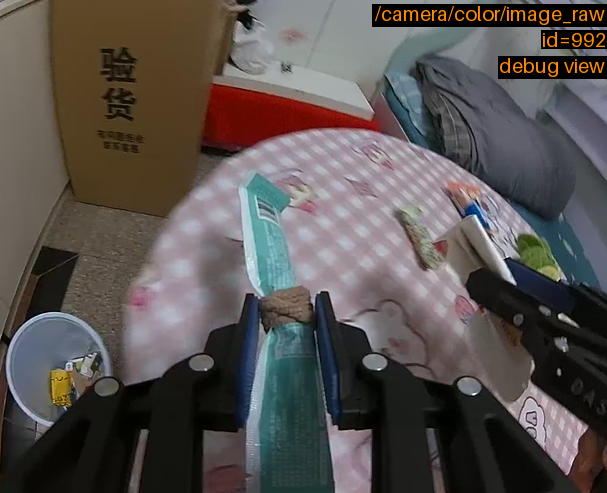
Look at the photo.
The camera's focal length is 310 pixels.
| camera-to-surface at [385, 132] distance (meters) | 1.325 |
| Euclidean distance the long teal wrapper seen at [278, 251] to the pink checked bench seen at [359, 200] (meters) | 0.170 |
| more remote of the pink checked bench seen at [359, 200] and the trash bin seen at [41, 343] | trash bin |
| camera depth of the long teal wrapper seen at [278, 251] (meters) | 0.142 |
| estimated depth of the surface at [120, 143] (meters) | 0.780 |
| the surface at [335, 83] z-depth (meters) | 1.306 |
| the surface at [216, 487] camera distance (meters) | 0.120 |
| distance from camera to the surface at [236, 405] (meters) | 0.068 |
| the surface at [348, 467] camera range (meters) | 0.148 |
